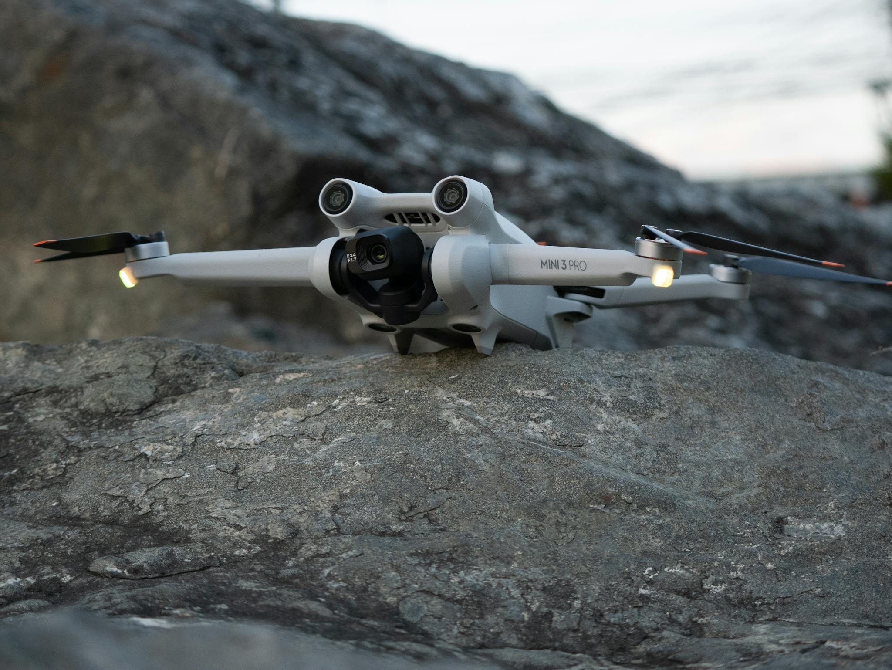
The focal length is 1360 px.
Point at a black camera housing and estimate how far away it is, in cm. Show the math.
Location: (386, 266)
Opposite edges: (332, 248), (436, 298)
Apparent size = √((436 - 332)² + (298 - 248)²) = 115 px
Physical size ≈ 4.5 cm
Distance = focal length × physical size / apparent size = 1360 × 4.5 / 115 = 53.2 cm
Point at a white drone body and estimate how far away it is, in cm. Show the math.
Location: (456, 269)
Opposite edges: (38, 245), (880, 282)
Apparent size = √((880 - 38)² + (282 - 245)²) = 843 px
Physical size ≈ 33.8 cm
Distance = focal length × physical size / apparent size = 1360 × 33.8 / 843 = 54.5 cm
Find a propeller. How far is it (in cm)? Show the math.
Location: (723, 245)
Opposite edges: (641, 231), (843, 265)
Apparent size = √((843 - 641)² + (265 - 231)²) = 205 px
Physical size ≈ 8.0 cm
Distance = focal length × physical size / apparent size = 1360 × 8.0 / 205 = 53.1 cm
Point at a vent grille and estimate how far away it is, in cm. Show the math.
Location: (413, 218)
Opposite edges: (384, 217), (439, 219)
Apparent size = √((439 - 384)² + (219 - 217)²) = 55 px
Physical size ≈ 2.2 cm
Distance = focal length × physical size / apparent size = 1360 × 2.2 / 55 = 54.4 cm
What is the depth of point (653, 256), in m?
0.51
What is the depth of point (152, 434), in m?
0.55
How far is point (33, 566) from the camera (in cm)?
46.7
